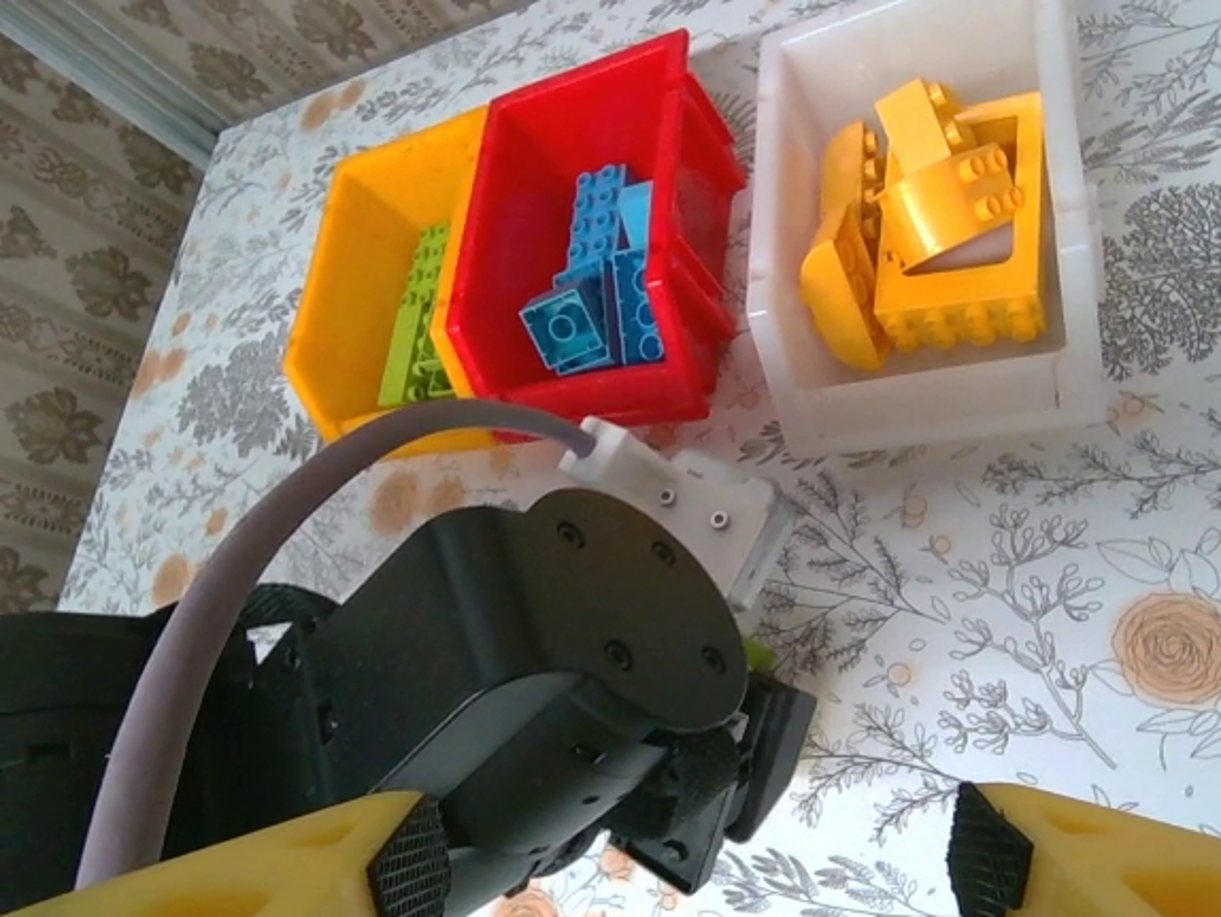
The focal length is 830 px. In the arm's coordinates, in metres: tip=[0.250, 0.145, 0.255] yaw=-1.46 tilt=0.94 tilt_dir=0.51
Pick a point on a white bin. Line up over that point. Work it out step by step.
White bin: at (830, 64)
Going straight down, the gripper lands at: (1022, 842)
Error right in the picture ≈ -0.015 m
Error up in the picture ≈ 0.315 m
Picture right, in the arm's axes = (cos(yaw), sin(yaw)) = (cos(-1.46), sin(-1.46)) = (0.111, -0.994)
Picture up, in the arm's axes = (-sin(yaw), cos(yaw)) = (0.994, 0.111)
Move = error right · picture right + error up · picture up = -0.015 · (0.111, -0.994) + 0.315 · (0.994, 0.111) = (0.311, 0.050) m
New position = tip + move = (0.250, 0.145) + (0.311, 0.050) = (0.561, 0.195) m
Length of the move = √(0.311² + 0.050²) = 0.315 m
Lined up before moving (within 0.02 m)? 0.315 ≥ 0.02, so no
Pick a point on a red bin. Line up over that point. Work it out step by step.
Red bin: at (630, 107)
Going straight down, the gripper lands at: (1022, 842)
Error right in the picture ≈ -0.122 m
Error up in the picture ≈ 0.353 m
Picture right, in the arm's axes = (cos(yaw), sin(yaw)) = (cos(-1.46), sin(-1.46)) = (0.111, -0.994)
Picture up, in the arm's axes = (-sin(yaw), cos(yaw)) = (0.994, 0.111)
Move = error right · picture right + error up · picture up = -0.122 · (0.111, -0.994) + 0.353 · (0.994, 0.111) = (0.337, 0.160) m
New position = tip + move = (0.250, 0.145) + (0.337, 0.160) = (0.587, 0.305) m
Length of the move = √(0.337² + 0.160²) = 0.373 m
Lined up before moving (within 0.02 m)? 0.373 ≥ 0.02, so no
